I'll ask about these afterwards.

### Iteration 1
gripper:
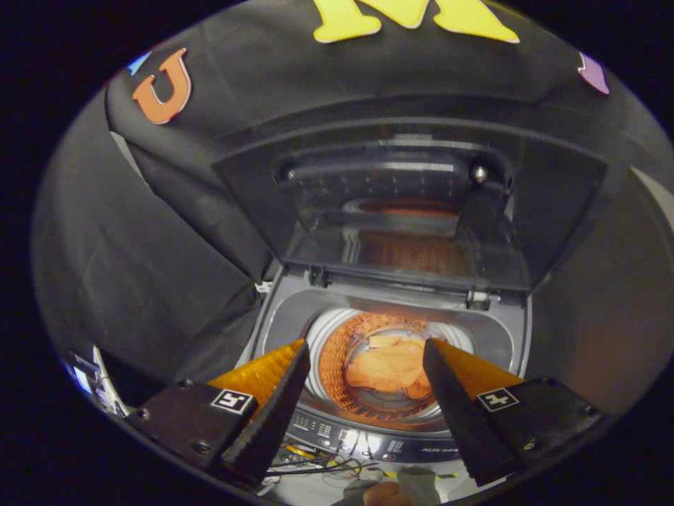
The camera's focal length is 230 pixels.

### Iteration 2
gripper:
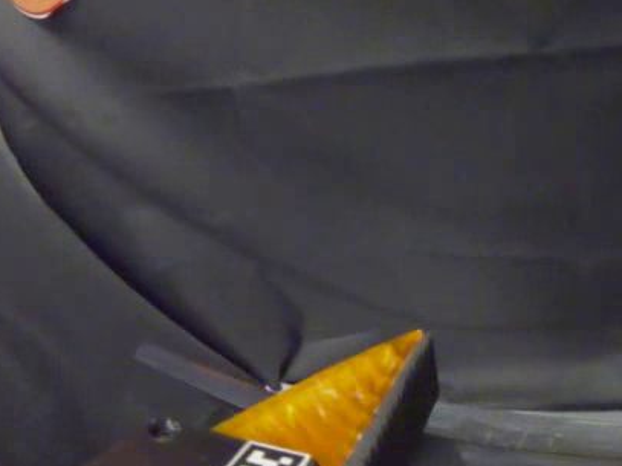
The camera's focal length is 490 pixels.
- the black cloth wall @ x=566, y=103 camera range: 0.323 meters.
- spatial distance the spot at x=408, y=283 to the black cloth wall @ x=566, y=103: 0.399 meters.
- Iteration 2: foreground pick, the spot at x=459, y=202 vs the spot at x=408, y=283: The spot at x=459, y=202.
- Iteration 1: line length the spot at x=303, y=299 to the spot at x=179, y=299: 0.861 meters.
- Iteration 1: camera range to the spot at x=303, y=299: 0.334 meters.
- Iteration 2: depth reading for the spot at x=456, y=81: 0.355 meters.
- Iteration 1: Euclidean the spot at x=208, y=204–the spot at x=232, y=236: 0.213 meters.
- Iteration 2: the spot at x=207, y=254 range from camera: 0.905 meters.
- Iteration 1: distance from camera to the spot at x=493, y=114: 0.268 meters.
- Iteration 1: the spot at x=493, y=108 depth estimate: 0.258 meters.
